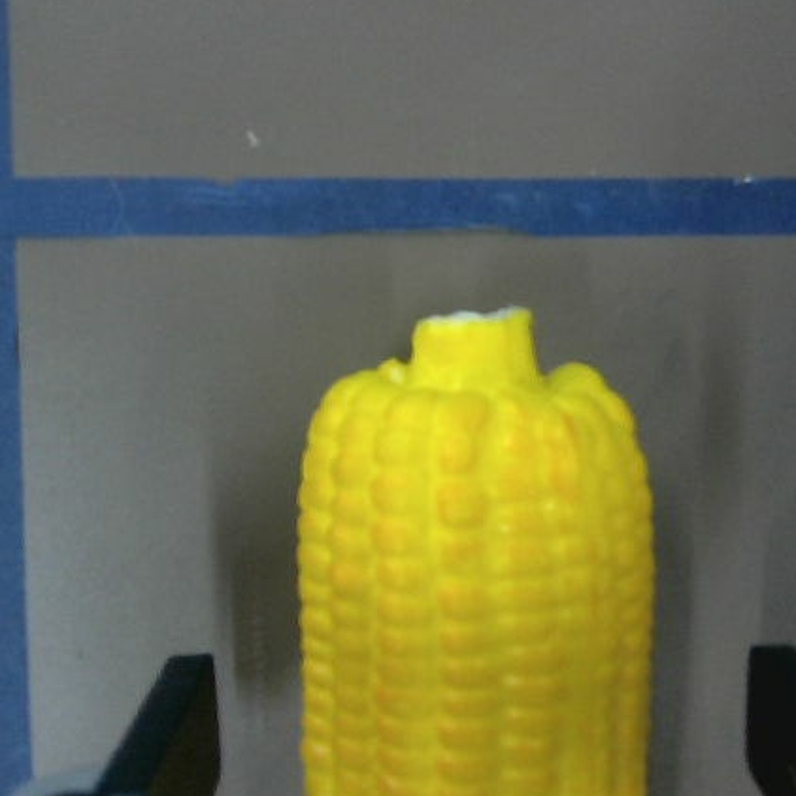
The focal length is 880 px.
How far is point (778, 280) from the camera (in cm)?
15.4
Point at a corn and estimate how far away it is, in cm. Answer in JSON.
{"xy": [476, 564], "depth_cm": 11.1}
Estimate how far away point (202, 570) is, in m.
0.152
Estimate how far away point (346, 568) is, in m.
0.116
